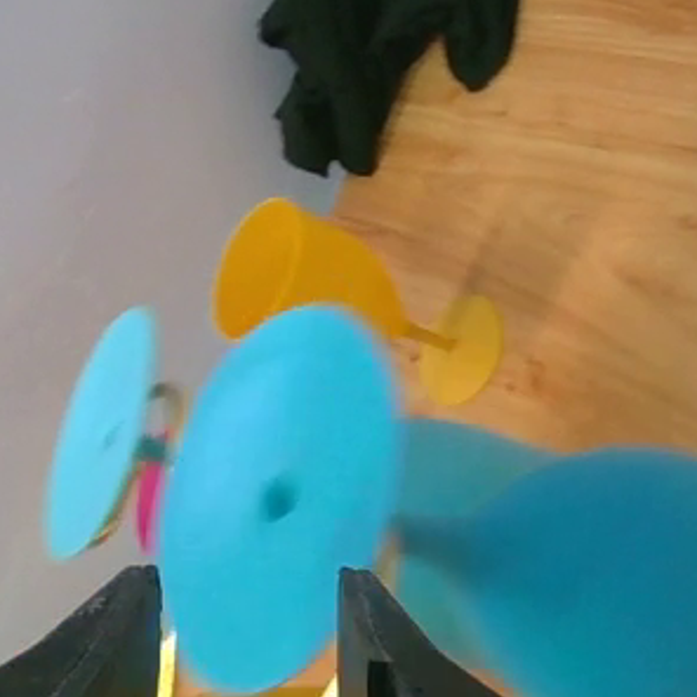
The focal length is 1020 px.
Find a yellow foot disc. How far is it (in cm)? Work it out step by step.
Location: (460, 368)
Endpoints: (434, 397), (494, 309)
Apparent size = √((494 - 434)² + (397 - 309)²) = 107 px
Actual size ≈ 6.9 cm
Distance = focal length × actual size / apparent size = 1020 × 6.9 / 107 = 65.8 cm
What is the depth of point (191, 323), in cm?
87.3
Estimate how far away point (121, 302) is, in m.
0.84
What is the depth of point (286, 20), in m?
0.75
